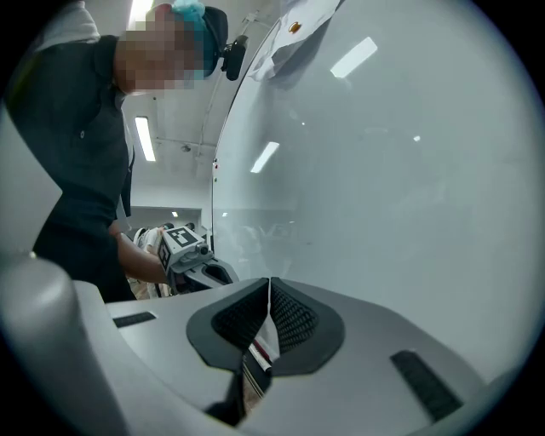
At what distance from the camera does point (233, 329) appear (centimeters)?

Point (233, 329) lies at roughly 6.5 centimetres from the camera.

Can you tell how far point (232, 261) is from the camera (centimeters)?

Point (232, 261) lies at roughly 38.7 centimetres from the camera.

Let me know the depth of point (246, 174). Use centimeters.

From the look of it, point (246, 174) is 26.6 centimetres from the camera.

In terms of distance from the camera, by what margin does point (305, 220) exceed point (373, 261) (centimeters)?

From the viewpoint, point (305, 220) is farther than point (373, 261) by approximately 5.5 centimetres.

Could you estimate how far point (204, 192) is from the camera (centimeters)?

The distance between the lens and point (204, 192) is 354.2 centimetres.

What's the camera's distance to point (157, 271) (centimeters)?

From where the picture was taken, point (157, 271) is about 21.4 centimetres away.

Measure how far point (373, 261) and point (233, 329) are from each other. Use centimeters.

As the crow flies, point (373, 261) to point (233, 329) is 10.1 centimetres.

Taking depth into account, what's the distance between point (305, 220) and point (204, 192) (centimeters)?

Measured point to point, point (305, 220) and point (204, 192) are 405.3 centimetres apart.

